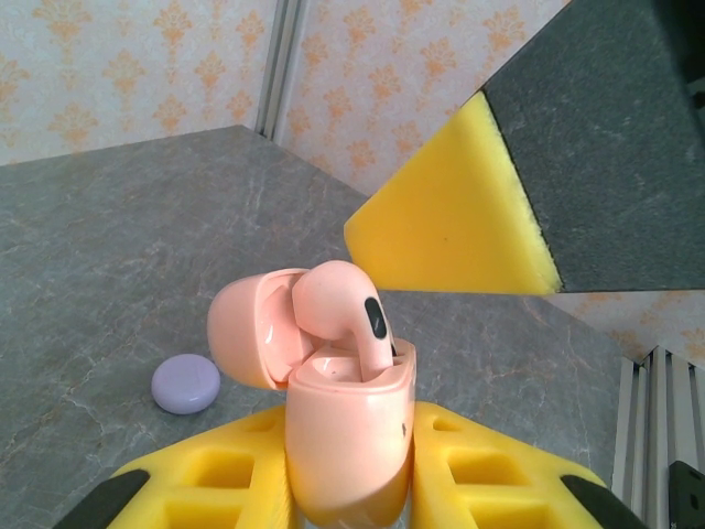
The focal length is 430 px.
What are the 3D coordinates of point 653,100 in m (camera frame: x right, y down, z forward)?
(0.046, -0.025, 0.064)

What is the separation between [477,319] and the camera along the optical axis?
1.725ft

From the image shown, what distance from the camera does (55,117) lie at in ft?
1.703

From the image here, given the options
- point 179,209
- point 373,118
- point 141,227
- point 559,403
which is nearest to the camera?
point 559,403

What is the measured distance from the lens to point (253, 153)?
705mm

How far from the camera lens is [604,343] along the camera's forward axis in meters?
0.565

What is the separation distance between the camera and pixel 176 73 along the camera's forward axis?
0.622 m

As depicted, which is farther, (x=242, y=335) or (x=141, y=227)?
(x=141, y=227)

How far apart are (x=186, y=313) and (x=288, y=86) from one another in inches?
20.53

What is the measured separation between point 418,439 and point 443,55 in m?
0.644

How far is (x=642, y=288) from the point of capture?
0.225 ft

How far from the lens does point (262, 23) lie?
702 mm

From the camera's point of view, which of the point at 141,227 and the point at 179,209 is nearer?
the point at 141,227

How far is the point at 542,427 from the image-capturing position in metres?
0.416

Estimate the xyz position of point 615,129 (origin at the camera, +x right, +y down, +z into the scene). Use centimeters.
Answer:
(4.1, -2.1, 6.6)

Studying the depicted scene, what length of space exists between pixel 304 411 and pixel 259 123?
2.670 ft

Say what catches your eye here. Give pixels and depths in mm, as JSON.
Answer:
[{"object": "lavender disc", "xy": [185, 384], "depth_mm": 320}, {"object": "salmon-pink case", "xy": [347, 442], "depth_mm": 65}]

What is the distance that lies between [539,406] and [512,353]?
0.070m
